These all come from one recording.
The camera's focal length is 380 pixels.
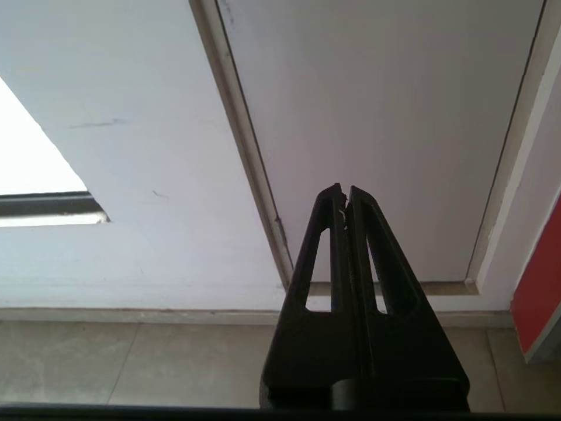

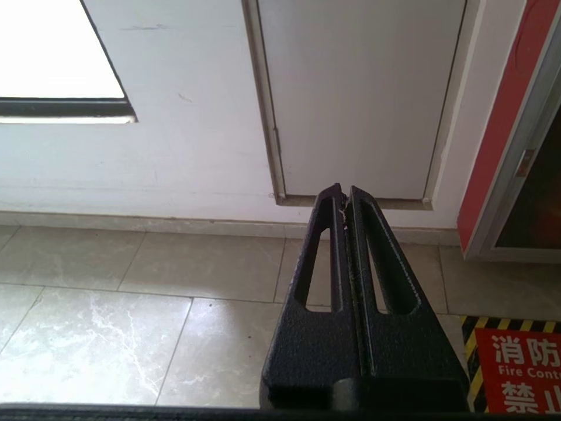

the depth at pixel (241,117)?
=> 45.8 in
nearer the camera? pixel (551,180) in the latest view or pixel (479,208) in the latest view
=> Pixel (551,180) in the latest view
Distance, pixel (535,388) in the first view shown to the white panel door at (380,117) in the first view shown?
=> 35.2 in
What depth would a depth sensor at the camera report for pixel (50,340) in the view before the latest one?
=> 57.1 in
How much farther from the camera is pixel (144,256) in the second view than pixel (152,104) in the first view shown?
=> 31.4 in
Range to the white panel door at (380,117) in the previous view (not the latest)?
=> 28.5 in
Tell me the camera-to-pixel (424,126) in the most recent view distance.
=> 43.7 in
